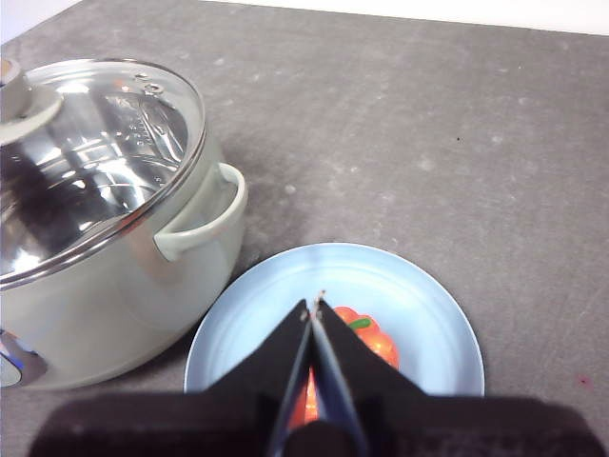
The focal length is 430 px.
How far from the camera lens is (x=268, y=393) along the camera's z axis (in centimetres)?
7.6

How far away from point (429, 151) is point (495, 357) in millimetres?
232

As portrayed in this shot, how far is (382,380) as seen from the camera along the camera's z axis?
8.3cm

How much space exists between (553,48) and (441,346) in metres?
0.48

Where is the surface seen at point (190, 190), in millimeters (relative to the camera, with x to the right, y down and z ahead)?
(-77, -23, 271)

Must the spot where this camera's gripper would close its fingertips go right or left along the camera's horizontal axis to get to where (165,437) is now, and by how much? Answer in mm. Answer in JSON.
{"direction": "left", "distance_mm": 18}

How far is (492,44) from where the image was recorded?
0.60 m

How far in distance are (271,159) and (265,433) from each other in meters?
0.43

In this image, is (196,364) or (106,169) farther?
(106,169)

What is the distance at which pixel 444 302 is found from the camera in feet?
1.04

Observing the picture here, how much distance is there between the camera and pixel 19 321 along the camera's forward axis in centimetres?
23.0

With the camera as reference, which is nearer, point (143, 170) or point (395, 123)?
point (143, 170)

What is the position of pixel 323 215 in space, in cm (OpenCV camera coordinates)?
(1.1, -1.1, 41.7)

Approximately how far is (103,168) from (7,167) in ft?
0.24

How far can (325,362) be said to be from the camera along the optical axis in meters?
0.10

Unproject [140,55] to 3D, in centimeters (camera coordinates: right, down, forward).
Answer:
(-27.3, -27.3, 68.5)

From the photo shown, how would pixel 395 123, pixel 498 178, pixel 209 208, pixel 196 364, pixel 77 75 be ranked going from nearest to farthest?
1. pixel 209 208
2. pixel 196 364
3. pixel 77 75
4. pixel 498 178
5. pixel 395 123

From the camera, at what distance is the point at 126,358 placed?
28.9 centimetres

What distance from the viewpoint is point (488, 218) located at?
1.289ft

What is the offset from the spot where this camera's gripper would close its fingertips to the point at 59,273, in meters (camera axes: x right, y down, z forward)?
(-0.130, -0.002, 0.088)

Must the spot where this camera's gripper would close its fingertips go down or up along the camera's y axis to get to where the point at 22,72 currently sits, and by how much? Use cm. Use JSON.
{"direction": "up", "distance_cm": 11.9}

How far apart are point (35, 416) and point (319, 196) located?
29.7 centimetres

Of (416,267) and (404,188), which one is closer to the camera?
(416,267)

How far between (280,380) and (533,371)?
0.28 metres

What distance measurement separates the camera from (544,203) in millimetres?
398

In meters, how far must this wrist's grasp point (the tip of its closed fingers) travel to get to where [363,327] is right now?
0.15

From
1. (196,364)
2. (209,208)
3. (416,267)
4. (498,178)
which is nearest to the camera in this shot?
(209,208)
